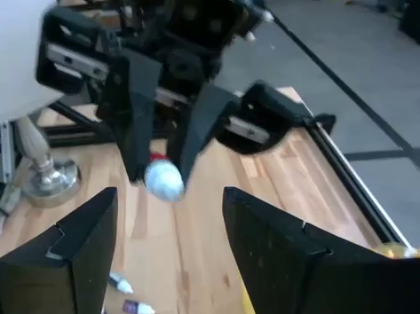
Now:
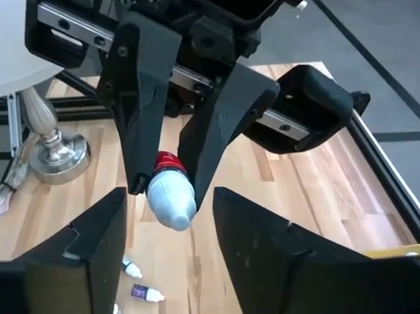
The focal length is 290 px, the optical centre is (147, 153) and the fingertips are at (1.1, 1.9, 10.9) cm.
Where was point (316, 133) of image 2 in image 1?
[274, 135]
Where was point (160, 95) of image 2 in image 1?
[148, 109]
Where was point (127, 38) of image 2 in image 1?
[120, 68]
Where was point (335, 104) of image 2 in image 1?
[282, 109]
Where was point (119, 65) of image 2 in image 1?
[114, 89]
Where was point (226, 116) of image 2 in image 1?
[201, 122]
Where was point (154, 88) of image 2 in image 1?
[143, 104]
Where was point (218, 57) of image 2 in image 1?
[191, 78]
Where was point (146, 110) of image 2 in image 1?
[139, 121]
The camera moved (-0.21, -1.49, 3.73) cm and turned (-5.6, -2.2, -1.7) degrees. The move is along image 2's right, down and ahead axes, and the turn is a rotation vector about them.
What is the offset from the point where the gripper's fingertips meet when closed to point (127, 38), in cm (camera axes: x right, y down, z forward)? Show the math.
Match in image 1: (120, 68)
Lens distortion: small
Without the rotation = (120, 68) rotated by (5.6, 2.2, 1.7) degrees = (134, 36)
Parallax in x = 134 - 127 = 7 px, too small to triangulate
Depth by eye: about 13.3 cm
Right of the camera = (x - centre x) * depth / focal length = (127 - 147) * 13.3 / 290 = -0.9 cm
Down from the camera = (y - centre y) * depth / focal length = (38 - 153) * 13.3 / 290 = -5.3 cm
Offset = (right, down, depth) - fingertips = (-0.9, -5.3, 13.3) - (1.1, 1.9, 10.9) = (-2.0, -7.2, 2.4) cm
Between the fingers? no
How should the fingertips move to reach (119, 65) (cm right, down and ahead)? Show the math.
Match in image 1: (114, 89)
Lens distortion: small
Without the rotation = (114, 89) rotated by (5.6, 2.2, 1.7) degrees = (127, 58)
Parallax in x = 127 - 119 = 8 px, too small to triangulate
Depth by eye: about 14.3 cm
Right of the camera = (x - centre x) * depth / focal length = (119 - 147) * 14.3 / 290 = -1.4 cm
Down from the camera = (y - centre y) * depth / focal length = (65 - 153) * 14.3 / 290 = -4.3 cm
Offset = (right, down, depth) - fingertips = (-1.4, -4.3, 14.3) - (1.1, 1.9, 10.9) = (-2.5, -6.2, 3.4) cm
Between the fingers? no
